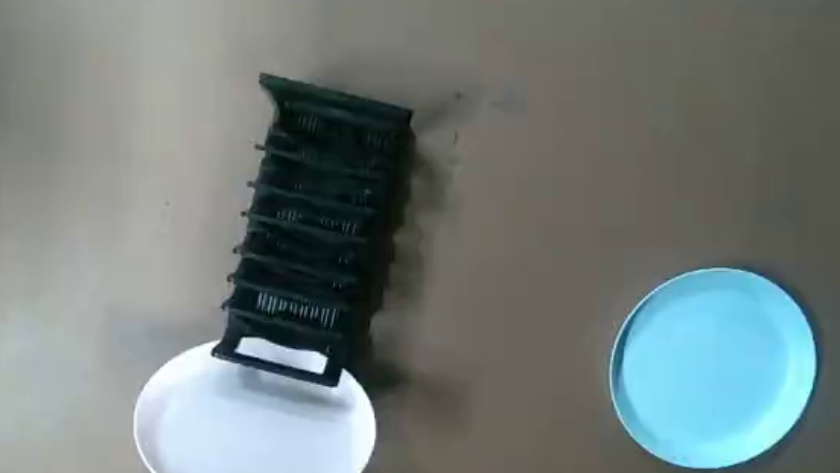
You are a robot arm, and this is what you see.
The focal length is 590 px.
Could you tell me the width of the round pale-blue plate?
=> About 7.3 in
